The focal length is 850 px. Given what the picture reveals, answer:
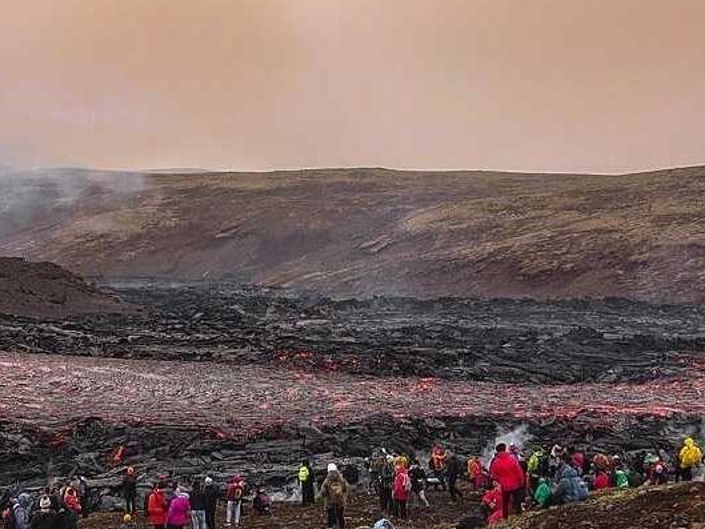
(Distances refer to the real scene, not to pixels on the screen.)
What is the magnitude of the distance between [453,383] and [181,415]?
16371 mm

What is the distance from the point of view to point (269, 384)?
4680 cm

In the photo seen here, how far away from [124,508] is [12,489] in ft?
18.0

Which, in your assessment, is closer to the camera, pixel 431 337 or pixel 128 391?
pixel 128 391

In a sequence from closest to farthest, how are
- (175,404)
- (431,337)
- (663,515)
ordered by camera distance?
(663,515), (175,404), (431,337)

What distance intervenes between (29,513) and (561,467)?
565 inches

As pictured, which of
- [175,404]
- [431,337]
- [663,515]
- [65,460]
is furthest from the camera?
[431,337]

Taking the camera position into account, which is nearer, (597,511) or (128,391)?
(597,511)

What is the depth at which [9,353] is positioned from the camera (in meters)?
48.9

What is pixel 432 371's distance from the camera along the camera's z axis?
167ft

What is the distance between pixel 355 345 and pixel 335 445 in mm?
21351

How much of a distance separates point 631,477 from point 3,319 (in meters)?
45.9

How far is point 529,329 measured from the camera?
68.9 meters

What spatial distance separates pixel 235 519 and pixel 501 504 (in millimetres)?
8065

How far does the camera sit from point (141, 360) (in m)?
50.9

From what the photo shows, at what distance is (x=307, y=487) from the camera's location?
26.4 meters

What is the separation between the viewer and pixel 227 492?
89.4 feet

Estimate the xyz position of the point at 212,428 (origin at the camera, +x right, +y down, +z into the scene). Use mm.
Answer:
(-6517, 7628, 38482)

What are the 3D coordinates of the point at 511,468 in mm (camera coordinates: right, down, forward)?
(3468, 4575, 19227)

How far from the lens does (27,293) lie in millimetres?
69394

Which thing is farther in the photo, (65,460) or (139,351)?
(139,351)

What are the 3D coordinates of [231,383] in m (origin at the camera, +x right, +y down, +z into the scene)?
(-6.82, 6.66, 46.58)

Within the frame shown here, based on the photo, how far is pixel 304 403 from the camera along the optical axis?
43160 mm
